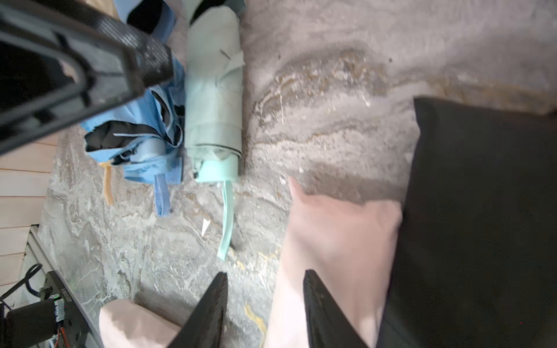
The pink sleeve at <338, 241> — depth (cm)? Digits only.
11.6

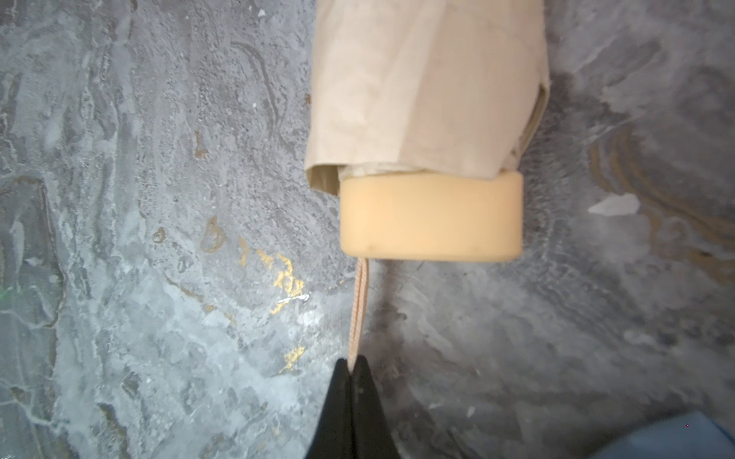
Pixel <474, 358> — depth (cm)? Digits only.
9.0

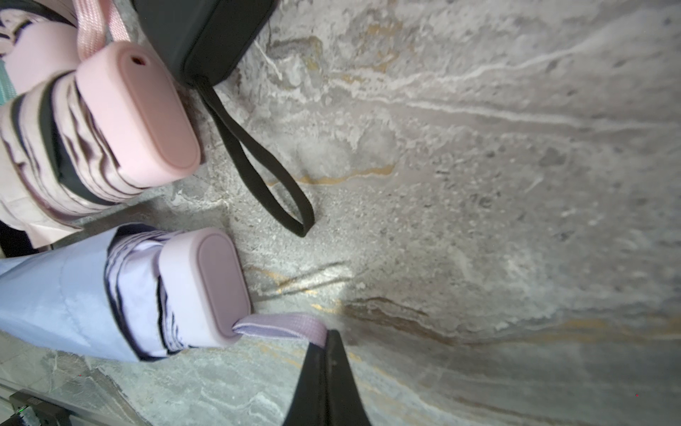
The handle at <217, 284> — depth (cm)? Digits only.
11.0

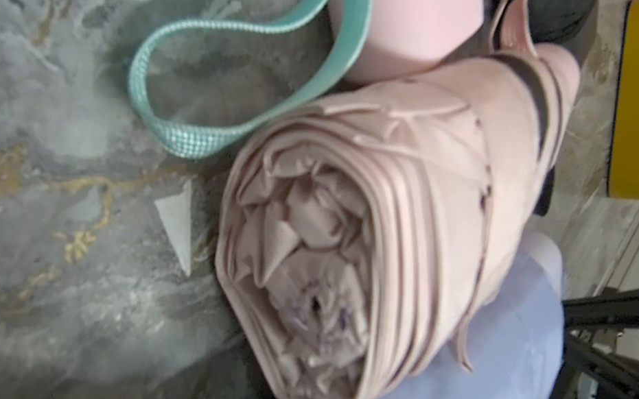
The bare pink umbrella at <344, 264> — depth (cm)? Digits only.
8.4

